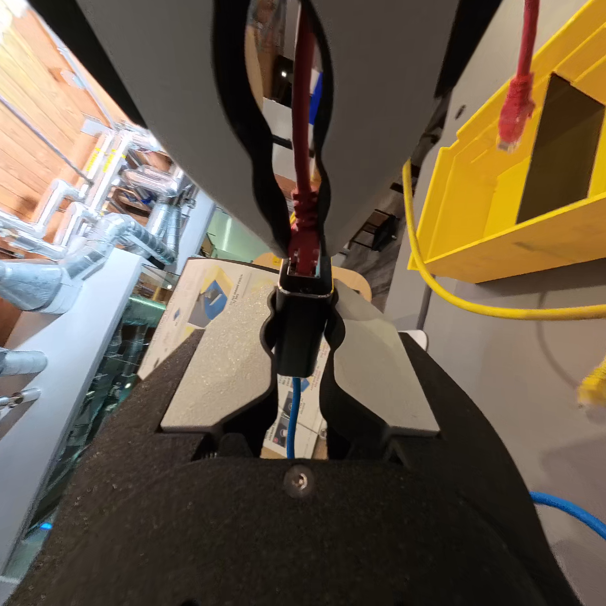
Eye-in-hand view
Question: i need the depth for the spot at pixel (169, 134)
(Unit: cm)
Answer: I'd estimate 6 cm.

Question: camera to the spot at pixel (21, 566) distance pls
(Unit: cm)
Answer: Somewhere near 223 cm.

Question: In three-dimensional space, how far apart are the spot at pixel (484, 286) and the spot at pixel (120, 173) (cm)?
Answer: About 400 cm.

